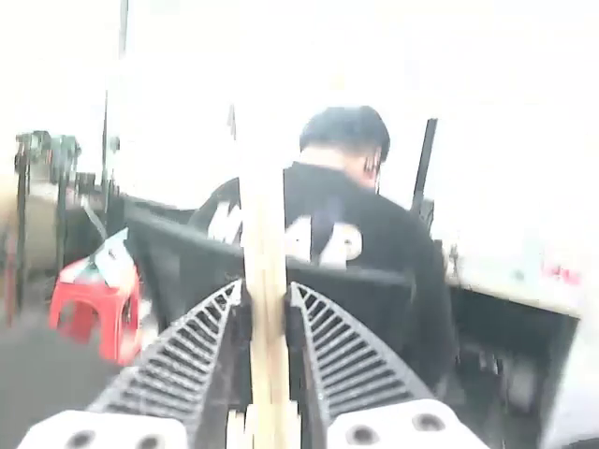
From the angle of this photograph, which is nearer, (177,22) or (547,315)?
(547,315)

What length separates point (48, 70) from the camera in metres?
1.91

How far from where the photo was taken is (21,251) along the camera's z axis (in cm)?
188.8

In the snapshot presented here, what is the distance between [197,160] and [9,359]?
1653mm

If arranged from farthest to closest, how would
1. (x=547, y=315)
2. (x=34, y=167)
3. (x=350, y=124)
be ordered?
(x=34, y=167) → (x=547, y=315) → (x=350, y=124)

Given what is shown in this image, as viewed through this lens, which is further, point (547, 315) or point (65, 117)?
point (65, 117)

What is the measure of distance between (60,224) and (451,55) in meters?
1.89

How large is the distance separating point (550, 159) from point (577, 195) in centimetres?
17.1

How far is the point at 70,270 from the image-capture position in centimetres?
159.5

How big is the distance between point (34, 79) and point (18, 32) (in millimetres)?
203

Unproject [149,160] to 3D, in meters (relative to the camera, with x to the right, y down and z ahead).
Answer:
(-0.830, -0.335, 2.198)

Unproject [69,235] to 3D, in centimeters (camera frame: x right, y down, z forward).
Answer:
(-112.5, 4.9, 199.3)

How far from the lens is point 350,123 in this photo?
79.0 centimetres

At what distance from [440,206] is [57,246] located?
1.76 m

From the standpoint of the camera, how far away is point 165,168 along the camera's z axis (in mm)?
2184

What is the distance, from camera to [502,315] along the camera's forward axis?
1.50 meters

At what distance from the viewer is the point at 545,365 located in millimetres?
1506

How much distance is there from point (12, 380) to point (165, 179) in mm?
1749

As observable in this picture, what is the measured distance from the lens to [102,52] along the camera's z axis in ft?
6.70

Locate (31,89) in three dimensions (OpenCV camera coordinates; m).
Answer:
(-1.235, -0.603, 1.878)

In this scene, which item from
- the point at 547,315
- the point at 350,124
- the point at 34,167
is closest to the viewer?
the point at 350,124

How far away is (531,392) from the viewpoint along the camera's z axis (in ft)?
5.09

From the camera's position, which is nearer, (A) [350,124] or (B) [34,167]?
(A) [350,124]
